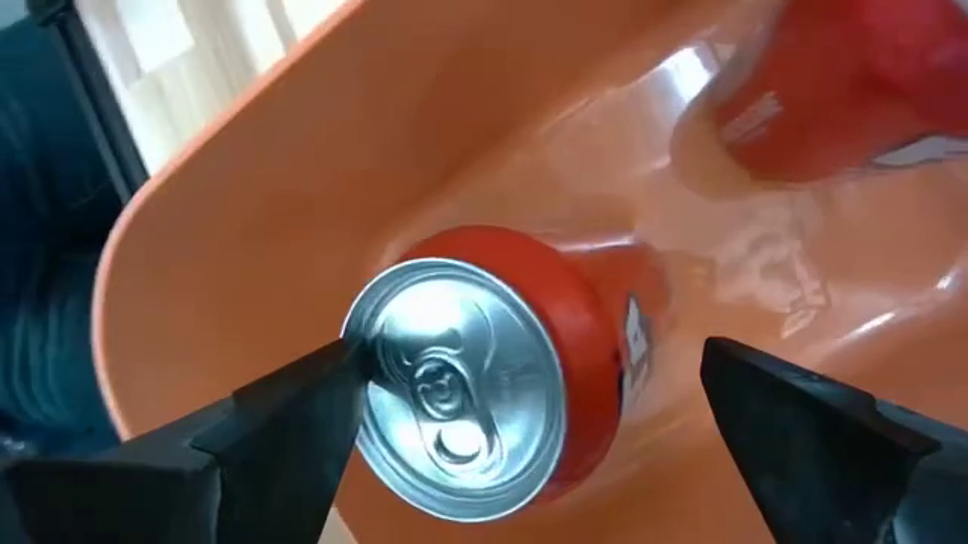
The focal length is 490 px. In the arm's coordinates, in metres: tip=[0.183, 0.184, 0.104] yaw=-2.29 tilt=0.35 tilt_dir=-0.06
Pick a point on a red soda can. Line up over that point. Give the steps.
Red soda can: pixel (502, 322)
Going straight down, the gripper lands at: (540, 359)
Gap right in the image ≈ -0.006 m
Gap up in the image ≈ 0.011 m
Image right, in the arm's axes = (cos(yaw), sin(yaw)) = (cos(-2.29), sin(-2.29)) = (-0.659, -0.752)
Image up, in the arm's axes = (-sin(yaw), cos(yaw)) = (0.752, -0.659)
Move = gap right × image right + gap up × image up = -0.006 × (-0.659, -0.752) + 0.011 × (0.752, -0.659) = (0.012, -0.003) m
Goal = tip + move = (0.183, 0.184) + (0.012, -0.003) = (0.195, 0.181) m
Length of the move = √(0.012² + (-0.003)²) = 0.012 m
Lined up to begin with (within 0.02 m)? 0.012 < 0.02, so yes
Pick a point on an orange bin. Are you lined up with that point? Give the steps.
Orange bin: pixel (502, 112)
Going straight down, the gripper lands at: (540, 359)
Gap right in the image ≈ -0.026 m
Gap up in the image ≈ 0.075 m
Image right, in the arm's axes = (cos(yaw), sin(yaw)) = (cos(-2.29), sin(-2.29)) = (-0.659, -0.752)
Image up, in the arm's axes = (-sin(yaw), cos(yaw)) = (0.752, -0.659)
Move = gap right × image right + gap up × image up = -0.026 × (-0.659, -0.752) + 0.075 × (0.752, -0.659) = (0.074, -0.030) m
Goal = tip + move = (0.183, 0.184) + (0.074, -0.030) = (0.257, 0.154) m
Length of the move = √(0.074² + (-0.030)²) = 0.080 m
Lined up (within 0.02 m)? 0.080 ≥ 0.02, so no
